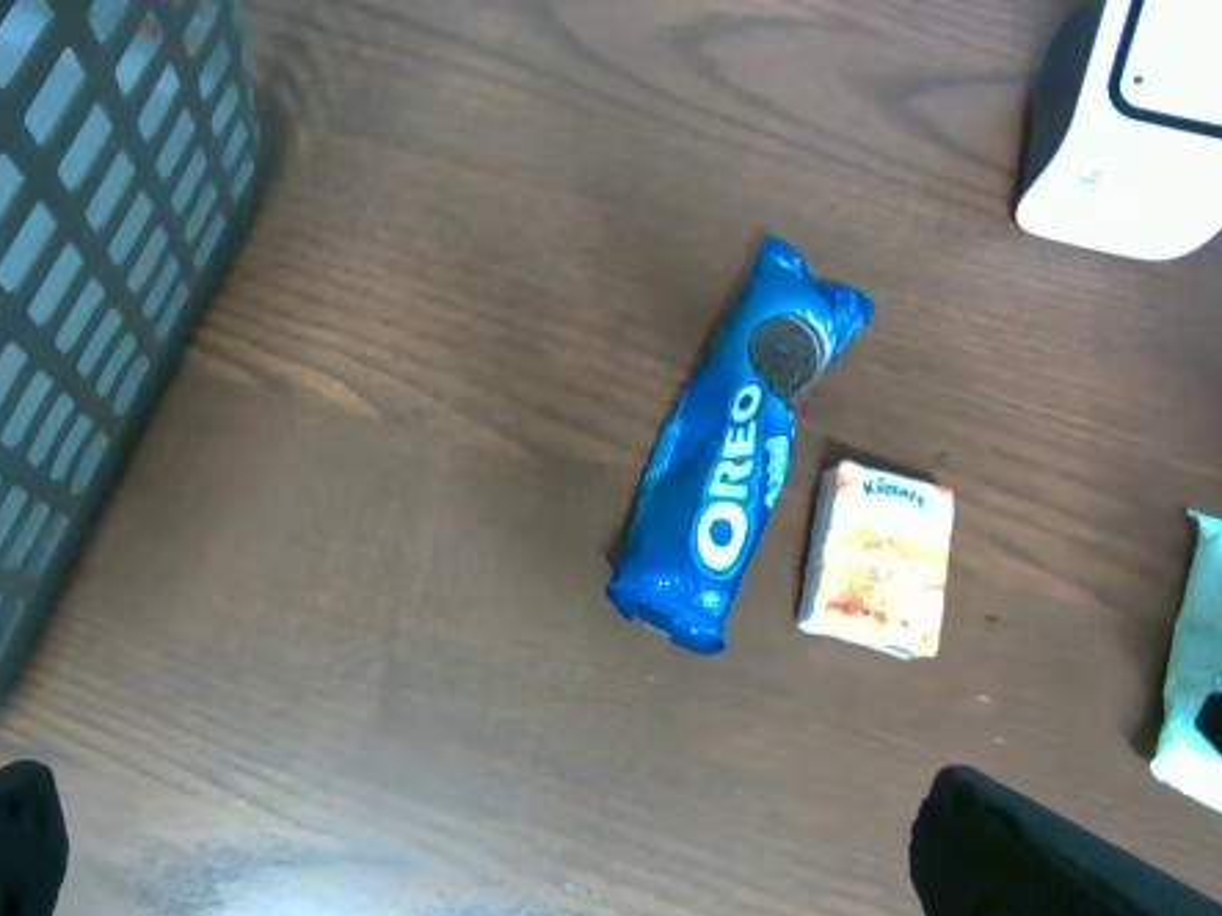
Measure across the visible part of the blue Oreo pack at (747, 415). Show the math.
Real size ≈ 17.7 cm
Endpoints: (654, 625), (810, 277)
Apparent size = sqrt((810 - 654)^2 + (625 - 277)^2) = 381 px
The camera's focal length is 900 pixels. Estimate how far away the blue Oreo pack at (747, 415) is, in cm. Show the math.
Distance from the camera = focal length * real size / apparent size = 900 * 17.7 / 381 = 41.8 cm
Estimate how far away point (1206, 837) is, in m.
0.374
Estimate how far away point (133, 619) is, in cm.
39.8
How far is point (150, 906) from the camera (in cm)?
36.6
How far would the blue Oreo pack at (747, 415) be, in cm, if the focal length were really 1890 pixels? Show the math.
Distance from the camera = focal length * real size / apparent size = 1890 * 17.7 / 381 = 87.8 cm
